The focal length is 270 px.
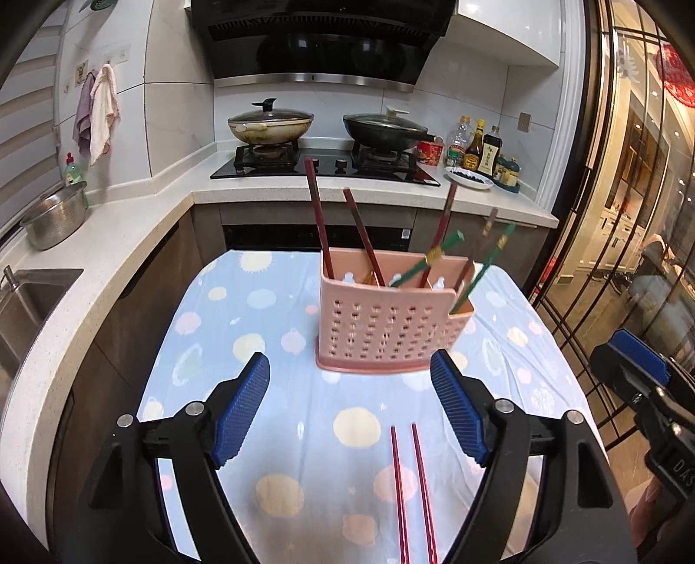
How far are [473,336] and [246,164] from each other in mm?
847

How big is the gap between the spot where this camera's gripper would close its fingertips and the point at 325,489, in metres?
0.20

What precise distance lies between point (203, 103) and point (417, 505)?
135.6 centimetres

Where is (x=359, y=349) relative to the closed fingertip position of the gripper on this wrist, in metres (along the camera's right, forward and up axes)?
(0.013, 0.177, -0.046)

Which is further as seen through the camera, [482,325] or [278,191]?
[278,191]

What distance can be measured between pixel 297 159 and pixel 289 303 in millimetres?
691

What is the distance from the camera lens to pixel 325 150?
1081mm

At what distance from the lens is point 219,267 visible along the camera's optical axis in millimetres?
464

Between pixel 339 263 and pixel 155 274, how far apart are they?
478mm

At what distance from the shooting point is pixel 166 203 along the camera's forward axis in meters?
0.57

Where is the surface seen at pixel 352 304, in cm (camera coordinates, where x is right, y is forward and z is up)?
(0.5, 26.2, -2.3)

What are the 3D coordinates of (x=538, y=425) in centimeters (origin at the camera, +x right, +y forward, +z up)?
(6.2, 6.1, -4.7)

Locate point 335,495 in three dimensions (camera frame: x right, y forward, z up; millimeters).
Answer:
(-13, 206, -217)

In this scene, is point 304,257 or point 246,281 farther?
point 304,257

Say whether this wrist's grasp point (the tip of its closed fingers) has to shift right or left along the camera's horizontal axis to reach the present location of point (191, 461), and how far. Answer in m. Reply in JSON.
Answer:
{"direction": "left", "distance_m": 0.041}

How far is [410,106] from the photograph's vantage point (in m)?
1.04

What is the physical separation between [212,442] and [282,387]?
26.0 cm

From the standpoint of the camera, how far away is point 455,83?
961 millimetres

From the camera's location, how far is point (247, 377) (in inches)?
3.64

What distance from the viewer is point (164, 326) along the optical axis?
0.54 meters

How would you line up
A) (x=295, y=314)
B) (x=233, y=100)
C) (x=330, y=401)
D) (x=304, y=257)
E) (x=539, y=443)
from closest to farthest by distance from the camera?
(x=539, y=443)
(x=330, y=401)
(x=295, y=314)
(x=304, y=257)
(x=233, y=100)

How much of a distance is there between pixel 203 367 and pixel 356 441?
21.4cm

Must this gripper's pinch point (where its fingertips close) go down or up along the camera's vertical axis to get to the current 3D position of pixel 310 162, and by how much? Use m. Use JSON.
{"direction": "up", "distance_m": 0.147}

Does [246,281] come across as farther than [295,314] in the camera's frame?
Yes

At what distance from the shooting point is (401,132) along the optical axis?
773mm

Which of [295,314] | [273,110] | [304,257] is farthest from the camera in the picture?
[273,110]

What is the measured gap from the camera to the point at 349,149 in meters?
1.13
